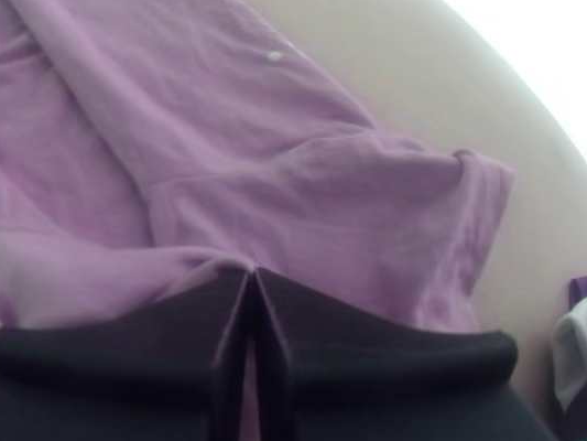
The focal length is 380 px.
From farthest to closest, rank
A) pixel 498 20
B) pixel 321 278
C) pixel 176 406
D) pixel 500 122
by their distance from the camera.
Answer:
pixel 498 20, pixel 500 122, pixel 321 278, pixel 176 406

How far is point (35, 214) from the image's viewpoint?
135 millimetres

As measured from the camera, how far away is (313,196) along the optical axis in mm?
164

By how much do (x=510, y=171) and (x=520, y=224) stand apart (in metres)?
0.067

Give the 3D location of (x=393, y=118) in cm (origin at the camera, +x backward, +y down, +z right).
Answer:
(-21.4, -5.9, 6.1)

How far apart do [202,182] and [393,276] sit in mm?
90

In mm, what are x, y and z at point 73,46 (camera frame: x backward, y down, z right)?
(-164, -92, -119)

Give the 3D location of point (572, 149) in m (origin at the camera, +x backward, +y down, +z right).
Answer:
(-0.269, -0.054, 0.254)

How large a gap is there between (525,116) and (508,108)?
2.2 centimetres

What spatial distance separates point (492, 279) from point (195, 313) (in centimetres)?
19.5

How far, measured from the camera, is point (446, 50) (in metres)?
0.252

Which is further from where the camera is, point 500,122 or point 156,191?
point 500,122

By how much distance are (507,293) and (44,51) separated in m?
0.305

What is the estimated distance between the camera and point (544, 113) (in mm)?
269

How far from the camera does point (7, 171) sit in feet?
0.468

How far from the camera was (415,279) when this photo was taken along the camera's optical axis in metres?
0.150

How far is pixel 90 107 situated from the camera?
0.527 ft

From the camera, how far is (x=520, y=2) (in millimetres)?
321

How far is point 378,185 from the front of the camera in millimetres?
164

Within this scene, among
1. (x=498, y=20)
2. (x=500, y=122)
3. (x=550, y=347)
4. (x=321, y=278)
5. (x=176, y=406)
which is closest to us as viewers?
(x=176, y=406)

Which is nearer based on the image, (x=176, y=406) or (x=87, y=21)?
(x=176, y=406)

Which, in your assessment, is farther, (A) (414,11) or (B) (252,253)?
(A) (414,11)

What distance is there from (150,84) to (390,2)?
196 millimetres
